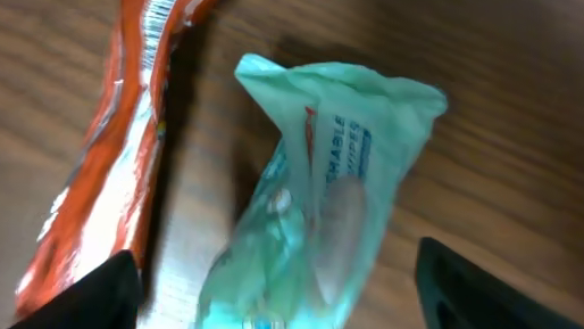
<question>If a vertical line swept across the image from right to left, which would it hit last: the orange wrapper at 136,133 or the teal packet at 328,190?
A) the orange wrapper B) the teal packet</question>
<answer>A</answer>
<question>To touch the orange wrapper at 136,133 and then the teal packet at 328,190, should the gripper travel to the right or left?
A) left B) right</question>
<answer>B</answer>
